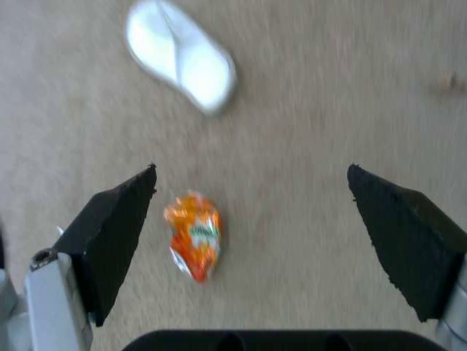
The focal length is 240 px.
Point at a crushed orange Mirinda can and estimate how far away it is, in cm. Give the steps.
Location: (193, 218)
Opposite edges: (171, 241), (221, 232)
Size in pixels = √((221 − 171)² + (241 − 232)²) = 51 px
Actual size ≈ 7.6 cm
Distance from the camera = focal length × actual size / size in pixels = 240 × 7.6 / 51 = 35.8 cm
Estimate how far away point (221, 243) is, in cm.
38.2
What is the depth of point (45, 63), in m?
0.602
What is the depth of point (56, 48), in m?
0.594
